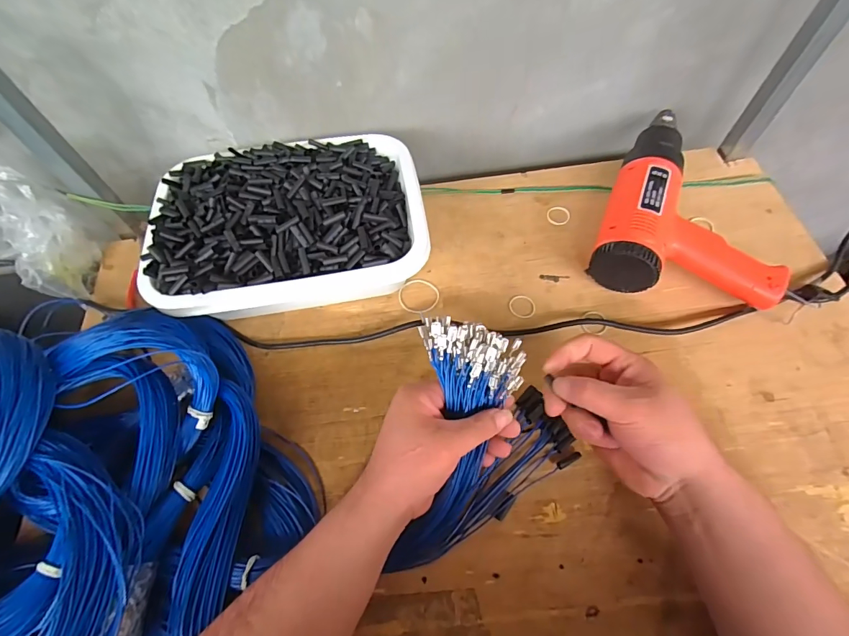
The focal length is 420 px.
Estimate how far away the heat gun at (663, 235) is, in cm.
48.4
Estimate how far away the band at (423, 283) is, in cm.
48.6
